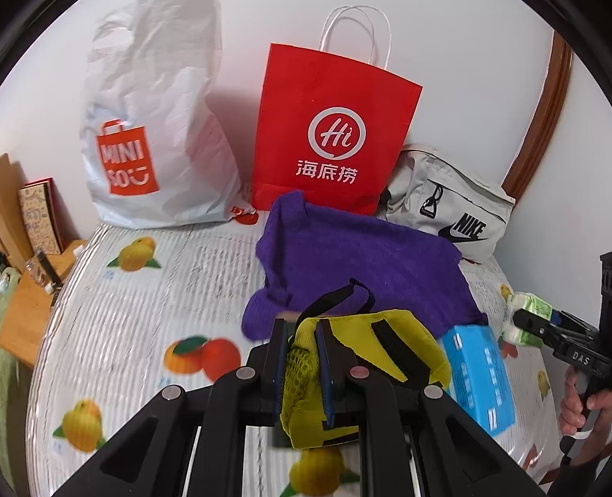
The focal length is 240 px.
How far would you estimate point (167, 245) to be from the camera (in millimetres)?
304

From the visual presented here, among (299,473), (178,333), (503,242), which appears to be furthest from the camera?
(503,242)

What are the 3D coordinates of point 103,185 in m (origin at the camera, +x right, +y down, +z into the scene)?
(-0.274, -0.093, 0.235)

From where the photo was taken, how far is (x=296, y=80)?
0.261 m

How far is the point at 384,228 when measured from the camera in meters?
0.404

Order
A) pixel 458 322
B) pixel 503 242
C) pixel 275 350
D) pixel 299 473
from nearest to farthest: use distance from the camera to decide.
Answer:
pixel 275 350, pixel 299 473, pixel 458 322, pixel 503 242

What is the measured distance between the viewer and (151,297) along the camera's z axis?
0.799 feet

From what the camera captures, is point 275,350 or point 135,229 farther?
point 135,229

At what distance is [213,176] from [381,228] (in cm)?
28.2

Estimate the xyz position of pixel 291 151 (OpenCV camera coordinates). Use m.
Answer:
(-0.021, -0.144, 0.337)

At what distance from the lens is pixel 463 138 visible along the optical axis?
45.4cm

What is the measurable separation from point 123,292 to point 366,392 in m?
0.302

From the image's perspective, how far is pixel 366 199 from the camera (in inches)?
16.11

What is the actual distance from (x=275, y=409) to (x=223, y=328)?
204mm

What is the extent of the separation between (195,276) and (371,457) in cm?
28.9

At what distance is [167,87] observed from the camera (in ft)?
0.585

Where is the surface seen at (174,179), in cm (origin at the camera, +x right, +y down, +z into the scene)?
(-15.7, -8.5, 25.1)

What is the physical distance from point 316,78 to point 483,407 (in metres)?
0.447

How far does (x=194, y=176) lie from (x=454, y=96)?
0.535 meters

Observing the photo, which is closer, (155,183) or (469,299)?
(155,183)

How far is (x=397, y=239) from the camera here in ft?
1.352

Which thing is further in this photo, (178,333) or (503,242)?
(503,242)

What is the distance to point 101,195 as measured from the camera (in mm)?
248
